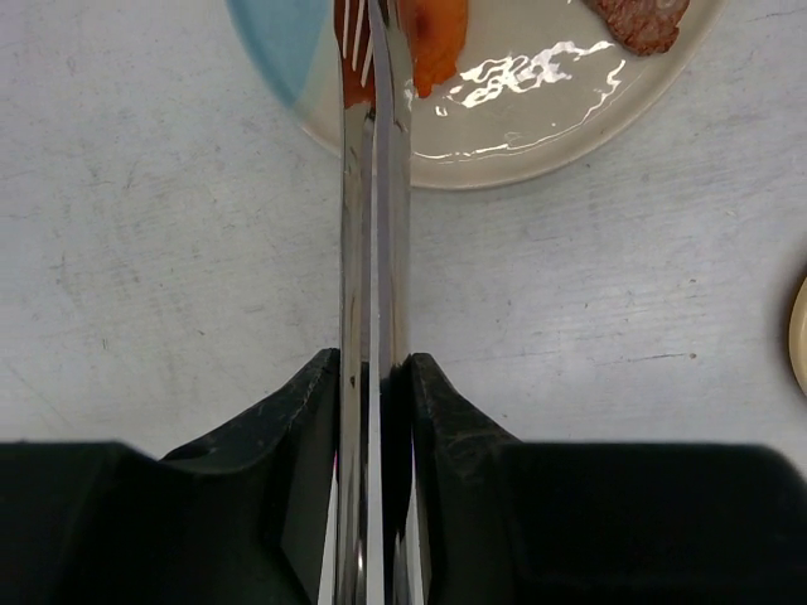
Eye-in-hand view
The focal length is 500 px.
1. In the frame, is the plate @ [545, 88] left or right of the gripper jaws?
right
2. Say the robot moves its gripper 0.2 meters forward in the direction it's pointing. Would the fingertips end up past where they'd be level with the plate @ [545, 88]?
Yes
3. For lining up with the food @ [643, 25], which lateral direction is correct for the gripper?
right
